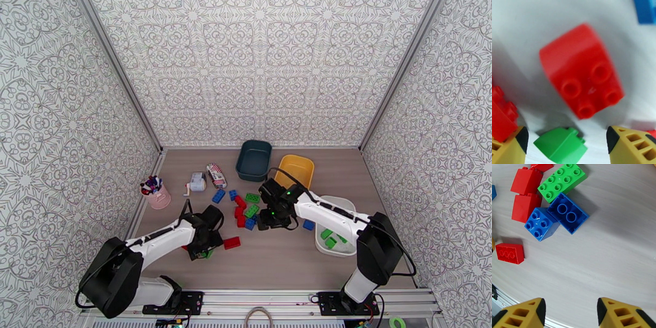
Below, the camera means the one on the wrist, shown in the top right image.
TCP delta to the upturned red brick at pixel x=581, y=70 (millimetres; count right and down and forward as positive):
[7, -64, -8]
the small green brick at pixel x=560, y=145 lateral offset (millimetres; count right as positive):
-5
